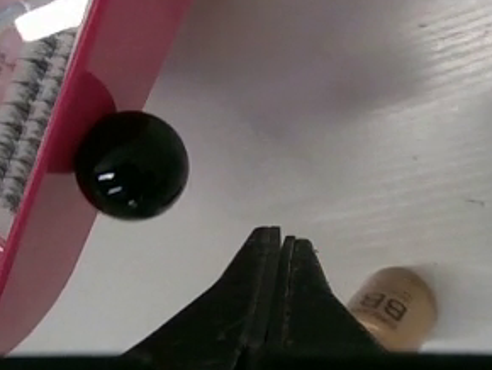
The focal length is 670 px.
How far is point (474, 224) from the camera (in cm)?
28.3
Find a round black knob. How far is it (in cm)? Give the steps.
Position in the image: (133, 158)
Endpoints: (75, 166), (187, 166)
Apparent size = 187 - 75 = 112 px
Real size ~ 3.0 cm
Depth = focal length * real size / apparent size = 670 * 3.0 / 112 = 17.9 cm
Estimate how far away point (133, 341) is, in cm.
38.7
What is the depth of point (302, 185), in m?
0.314
